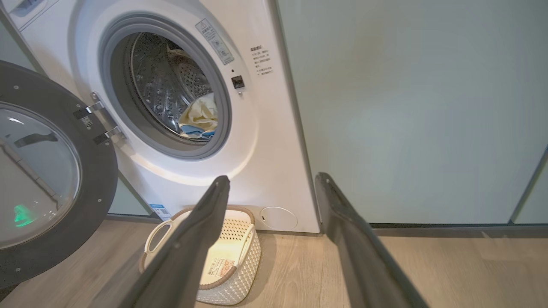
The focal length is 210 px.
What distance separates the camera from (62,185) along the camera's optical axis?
0.462 metres

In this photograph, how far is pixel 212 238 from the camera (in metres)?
0.077

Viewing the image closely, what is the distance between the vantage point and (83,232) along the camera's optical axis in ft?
1.611

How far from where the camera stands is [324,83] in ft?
1.132

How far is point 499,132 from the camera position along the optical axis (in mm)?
324

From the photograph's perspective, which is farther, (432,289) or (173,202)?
(173,202)

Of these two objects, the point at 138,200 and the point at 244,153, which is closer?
the point at 244,153

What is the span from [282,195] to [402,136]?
295 millimetres

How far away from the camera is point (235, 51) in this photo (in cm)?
36.3

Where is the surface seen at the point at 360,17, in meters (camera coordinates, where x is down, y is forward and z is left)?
(-0.189, 0.280, -0.121)

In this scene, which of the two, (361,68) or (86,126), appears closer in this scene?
(361,68)

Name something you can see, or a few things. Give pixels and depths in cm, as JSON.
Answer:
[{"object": "open door", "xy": [98, 170], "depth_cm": 50.7}]

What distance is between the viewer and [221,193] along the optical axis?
0.283 feet

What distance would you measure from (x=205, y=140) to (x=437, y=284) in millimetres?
659

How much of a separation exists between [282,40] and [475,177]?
439 mm

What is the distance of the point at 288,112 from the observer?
1.282ft

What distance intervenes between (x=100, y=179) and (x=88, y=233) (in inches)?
5.35

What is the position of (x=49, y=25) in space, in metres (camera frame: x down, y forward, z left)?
(-0.278, 0.412, 0.482)
